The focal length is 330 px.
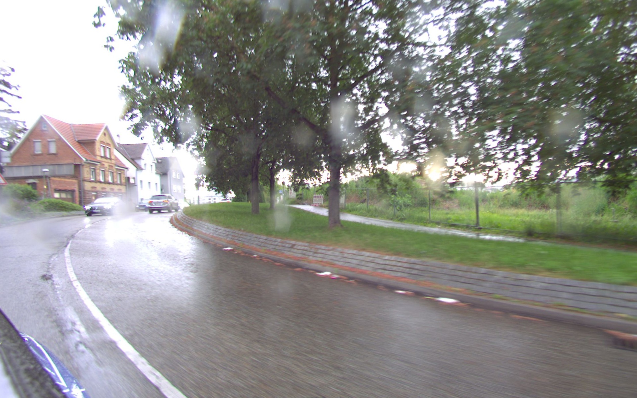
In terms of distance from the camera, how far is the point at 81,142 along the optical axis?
38.4 m

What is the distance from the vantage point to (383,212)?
22.9m

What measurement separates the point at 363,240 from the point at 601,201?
1937 centimetres

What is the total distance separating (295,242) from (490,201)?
25.0m

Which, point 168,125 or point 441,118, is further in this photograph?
point 168,125

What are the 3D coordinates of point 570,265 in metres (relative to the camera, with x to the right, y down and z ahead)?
(3.81, 0.98, 4.90)

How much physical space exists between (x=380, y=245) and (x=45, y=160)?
139 feet

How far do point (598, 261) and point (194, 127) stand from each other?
62.7ft

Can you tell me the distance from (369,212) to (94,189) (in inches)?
1282

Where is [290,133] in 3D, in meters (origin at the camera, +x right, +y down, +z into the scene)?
(-0.85, -2.26, 11.97)

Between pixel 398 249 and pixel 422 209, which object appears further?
pixel 422 209

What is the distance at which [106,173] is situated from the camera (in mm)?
40696

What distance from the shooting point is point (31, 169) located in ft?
114

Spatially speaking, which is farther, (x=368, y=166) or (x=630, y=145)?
(x=368, y=166)

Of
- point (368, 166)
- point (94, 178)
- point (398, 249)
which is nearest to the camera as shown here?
point (398, 249)

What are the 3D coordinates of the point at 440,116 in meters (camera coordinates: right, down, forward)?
(2.85, -1.78, 7.43)

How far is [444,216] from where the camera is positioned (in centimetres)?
1783

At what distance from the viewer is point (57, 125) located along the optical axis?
37246 mm

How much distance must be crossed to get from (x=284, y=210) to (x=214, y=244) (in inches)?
668

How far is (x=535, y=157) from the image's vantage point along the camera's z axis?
875cm

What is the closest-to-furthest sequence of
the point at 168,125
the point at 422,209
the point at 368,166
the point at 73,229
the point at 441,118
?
the point at 441,118 → the point at 368,166 → the point at 73,229 → the point at 168,125 → the point at 422,209

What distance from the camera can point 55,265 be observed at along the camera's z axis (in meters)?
7.60

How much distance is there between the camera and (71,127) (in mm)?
40245
